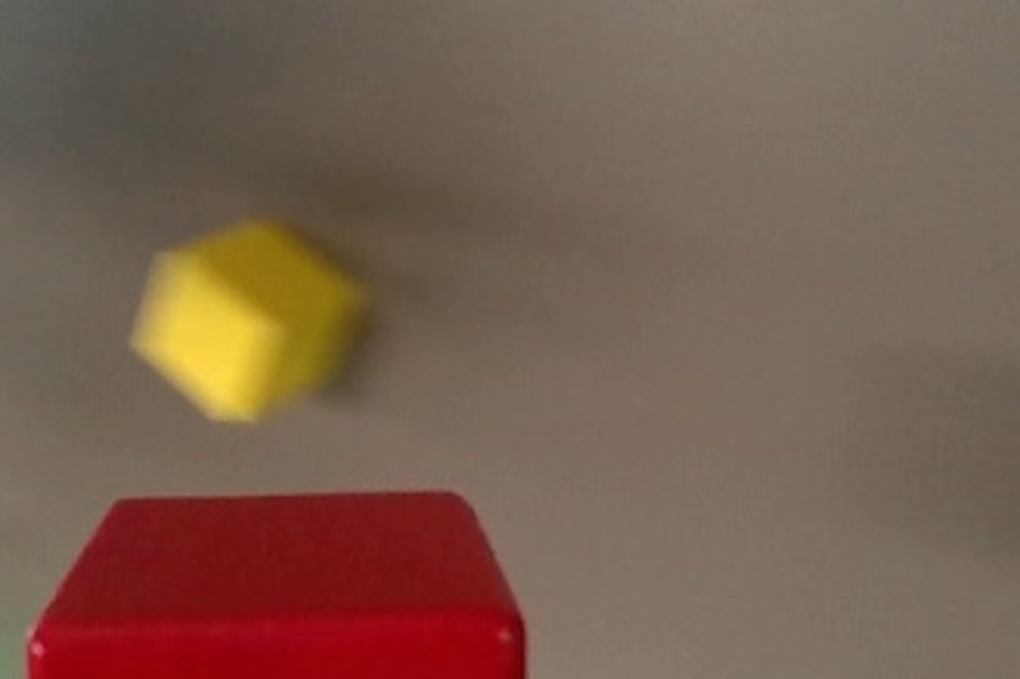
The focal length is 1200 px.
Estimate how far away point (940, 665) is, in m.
0.361
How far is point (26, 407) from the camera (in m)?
0.605
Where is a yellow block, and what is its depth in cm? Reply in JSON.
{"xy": [249, 317], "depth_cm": 41.0}
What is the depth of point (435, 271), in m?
0.424
